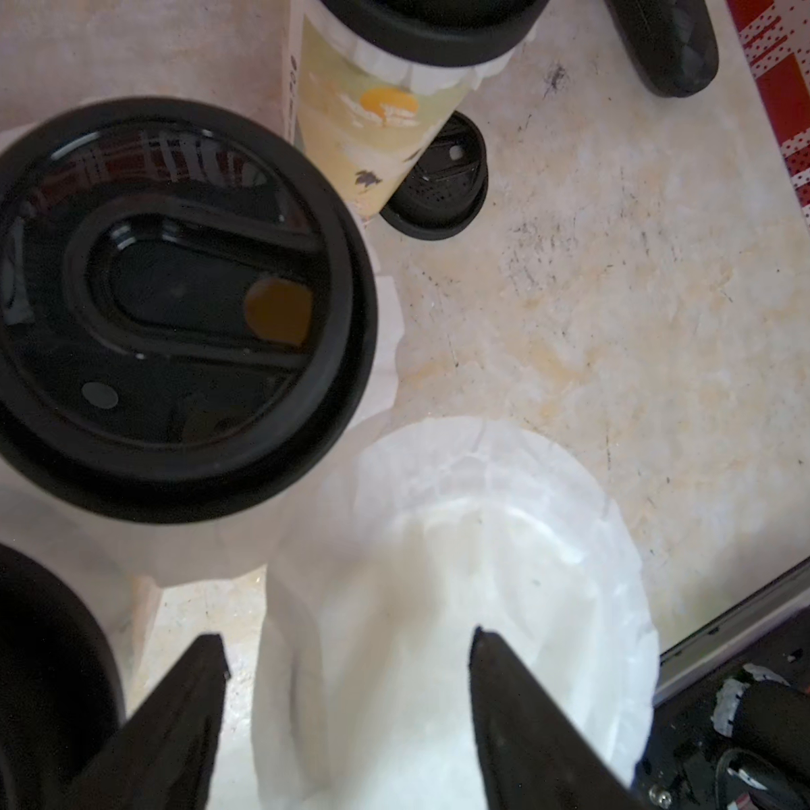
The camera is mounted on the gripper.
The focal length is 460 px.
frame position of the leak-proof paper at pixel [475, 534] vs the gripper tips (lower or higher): higher
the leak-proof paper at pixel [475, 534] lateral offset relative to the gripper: right: 0.033 meters
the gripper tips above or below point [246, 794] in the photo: above
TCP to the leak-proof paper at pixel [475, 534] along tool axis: 0.025 meters
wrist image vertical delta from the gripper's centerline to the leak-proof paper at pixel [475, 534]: up: 0.009 meters
